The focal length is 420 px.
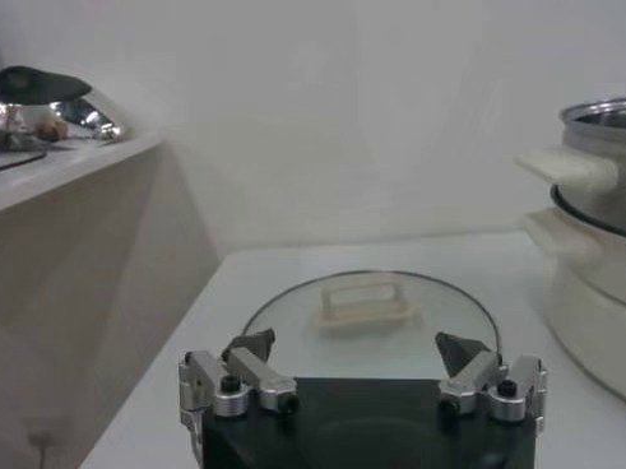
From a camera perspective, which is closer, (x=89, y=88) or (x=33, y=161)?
(x=33, y=161)

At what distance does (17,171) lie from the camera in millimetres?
462

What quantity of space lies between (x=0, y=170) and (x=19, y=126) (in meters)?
0.170

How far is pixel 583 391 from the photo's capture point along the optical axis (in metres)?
0.340

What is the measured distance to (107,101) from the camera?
2.028 ft

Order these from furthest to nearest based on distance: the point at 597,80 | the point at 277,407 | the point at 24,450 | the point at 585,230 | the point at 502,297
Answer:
1. the point at 24,450
2. the point at 597,80
3. the point at 502,297
4. the point at 585,230
5. the point at 277,407

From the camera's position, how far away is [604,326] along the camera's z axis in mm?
320

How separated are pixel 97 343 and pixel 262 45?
630 millimetres

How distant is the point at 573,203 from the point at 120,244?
0.686m

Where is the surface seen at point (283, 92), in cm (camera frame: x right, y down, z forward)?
(-4.2, -20.8, 61.9)

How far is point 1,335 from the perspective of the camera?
2.766 feet

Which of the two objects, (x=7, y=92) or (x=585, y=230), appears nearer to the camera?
(x=585, y=230)

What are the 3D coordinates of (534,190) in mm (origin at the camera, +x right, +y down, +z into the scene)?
(345, -68, 628)

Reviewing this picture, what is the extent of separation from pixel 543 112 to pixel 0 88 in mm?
755

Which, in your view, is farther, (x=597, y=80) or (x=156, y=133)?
(x=156, y=133)

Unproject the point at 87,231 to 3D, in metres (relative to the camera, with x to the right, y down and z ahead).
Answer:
(-0.385, -0.005, 0.741)

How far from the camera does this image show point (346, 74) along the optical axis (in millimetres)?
598

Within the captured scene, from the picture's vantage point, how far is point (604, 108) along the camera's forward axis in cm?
39.8

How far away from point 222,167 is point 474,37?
416 millimetres

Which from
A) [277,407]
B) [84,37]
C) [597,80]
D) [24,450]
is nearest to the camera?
[277,407]

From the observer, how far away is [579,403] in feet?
1.083

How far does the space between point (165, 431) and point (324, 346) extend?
0.168 metres

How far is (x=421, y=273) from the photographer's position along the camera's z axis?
1.846 ft
